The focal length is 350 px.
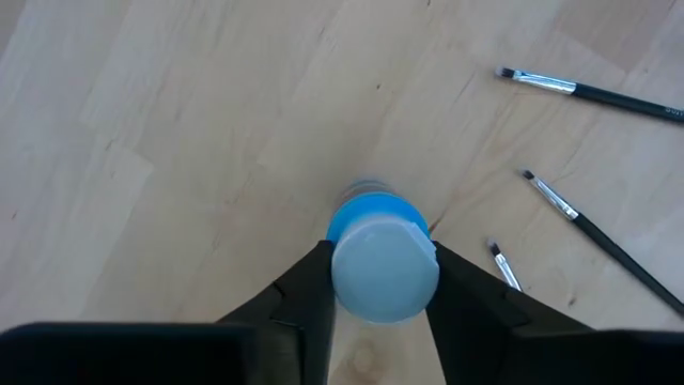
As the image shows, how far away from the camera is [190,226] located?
188mm

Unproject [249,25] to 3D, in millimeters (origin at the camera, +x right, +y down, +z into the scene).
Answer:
(-48, -86, 174)

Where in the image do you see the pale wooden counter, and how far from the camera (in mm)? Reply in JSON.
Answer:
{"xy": [171, 139], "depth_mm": 182}

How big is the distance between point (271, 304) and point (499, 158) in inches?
6.00

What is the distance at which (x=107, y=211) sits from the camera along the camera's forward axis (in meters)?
0.19

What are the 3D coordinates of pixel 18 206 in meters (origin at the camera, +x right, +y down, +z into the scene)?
(-0.180, 0.006, 0.189)

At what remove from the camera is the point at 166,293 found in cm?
19.3

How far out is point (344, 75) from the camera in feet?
0.58

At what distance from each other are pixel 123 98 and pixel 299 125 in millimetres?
94

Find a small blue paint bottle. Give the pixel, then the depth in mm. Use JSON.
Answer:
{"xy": [382, 251], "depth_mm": 87}

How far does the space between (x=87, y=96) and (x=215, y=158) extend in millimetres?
75

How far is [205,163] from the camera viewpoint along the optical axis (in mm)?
183

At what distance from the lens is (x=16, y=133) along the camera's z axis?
184 mm

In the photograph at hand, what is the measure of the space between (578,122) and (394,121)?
9.4 cm

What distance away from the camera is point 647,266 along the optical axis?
0.18 m

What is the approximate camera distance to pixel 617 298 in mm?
186
